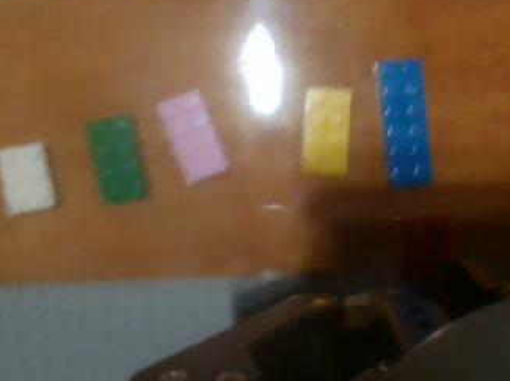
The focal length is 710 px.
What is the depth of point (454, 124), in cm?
27.0
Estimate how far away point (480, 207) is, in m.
0.271
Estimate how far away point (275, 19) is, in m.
0.269
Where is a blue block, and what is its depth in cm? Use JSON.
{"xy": [399, 72], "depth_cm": 26.3}
